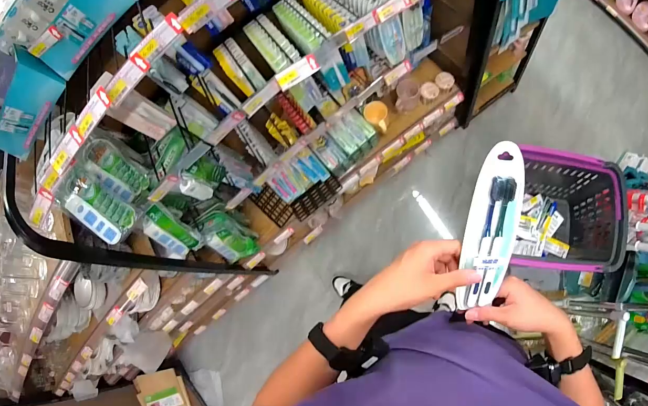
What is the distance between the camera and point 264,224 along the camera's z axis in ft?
4.388

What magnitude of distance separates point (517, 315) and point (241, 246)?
38.63 inches

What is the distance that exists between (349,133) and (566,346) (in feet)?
3.340

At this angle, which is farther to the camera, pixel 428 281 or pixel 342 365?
pixel 342 365

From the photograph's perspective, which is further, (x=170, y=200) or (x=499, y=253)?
(x=170, y=200)

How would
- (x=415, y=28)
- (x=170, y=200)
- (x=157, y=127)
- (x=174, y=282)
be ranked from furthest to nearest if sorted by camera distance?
(x=174, y=282) > (x=170, y=200) > (x=415, y=28) > (x=157, y=127)

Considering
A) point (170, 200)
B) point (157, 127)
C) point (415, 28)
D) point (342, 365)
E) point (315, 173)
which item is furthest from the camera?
point (315, 173)

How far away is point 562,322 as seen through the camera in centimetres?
32.8

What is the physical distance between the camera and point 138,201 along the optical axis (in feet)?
2.587

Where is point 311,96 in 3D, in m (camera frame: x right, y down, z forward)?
(-0.041, -0.294, 0.872)

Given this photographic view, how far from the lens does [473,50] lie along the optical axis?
3.153ft

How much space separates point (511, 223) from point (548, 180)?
1107mm

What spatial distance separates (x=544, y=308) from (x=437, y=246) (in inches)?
7.17

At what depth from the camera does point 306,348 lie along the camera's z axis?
1.269ft

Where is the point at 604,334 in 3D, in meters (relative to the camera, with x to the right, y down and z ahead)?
(1.273, 0.641, 0.991)

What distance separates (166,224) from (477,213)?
32.05 inches

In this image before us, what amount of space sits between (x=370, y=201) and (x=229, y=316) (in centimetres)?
100.1

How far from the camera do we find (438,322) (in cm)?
51.6

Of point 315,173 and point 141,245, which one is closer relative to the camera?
point 141,245

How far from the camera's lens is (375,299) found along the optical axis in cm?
37.3

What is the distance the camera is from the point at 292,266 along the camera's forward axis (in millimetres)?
1612

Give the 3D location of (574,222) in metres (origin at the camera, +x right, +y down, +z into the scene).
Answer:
(1.176, 0.096, 1.200)

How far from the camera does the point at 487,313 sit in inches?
14.97
